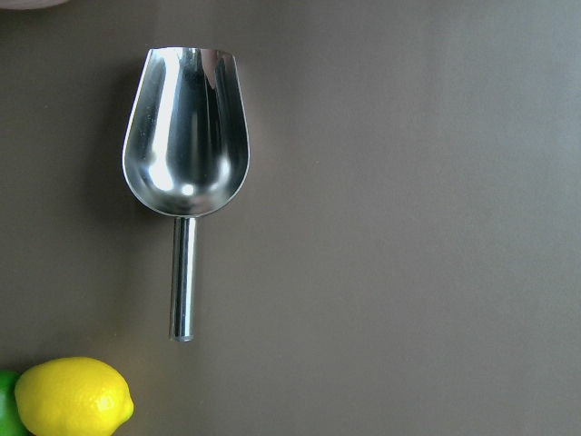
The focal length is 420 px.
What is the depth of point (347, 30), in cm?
36.9
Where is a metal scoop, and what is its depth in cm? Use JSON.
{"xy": [186, 140], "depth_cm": 35.0}
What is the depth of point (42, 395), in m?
0.318
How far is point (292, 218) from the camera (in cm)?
37.7
